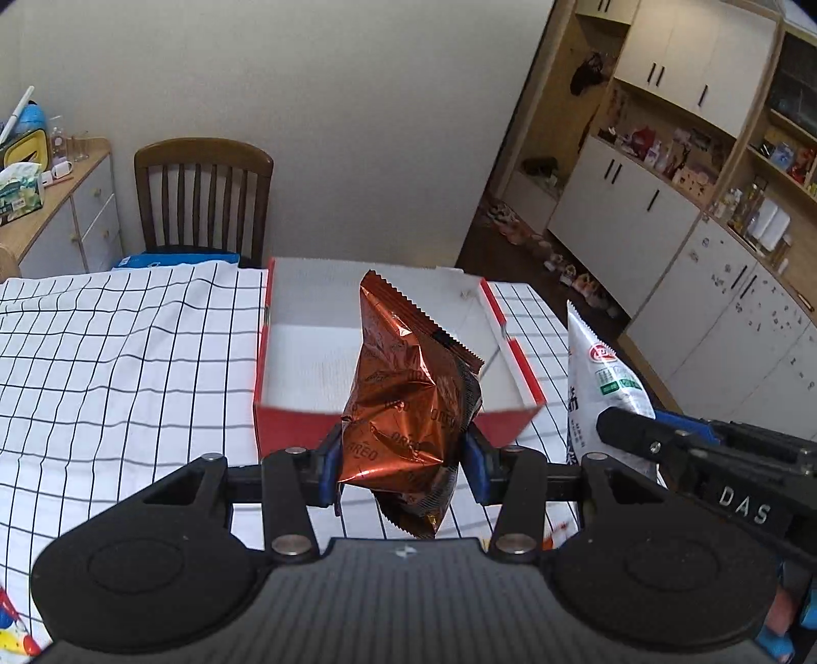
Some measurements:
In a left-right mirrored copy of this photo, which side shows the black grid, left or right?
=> right
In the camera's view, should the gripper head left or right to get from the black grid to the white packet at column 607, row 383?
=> right
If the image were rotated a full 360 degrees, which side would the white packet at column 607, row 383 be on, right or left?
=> right
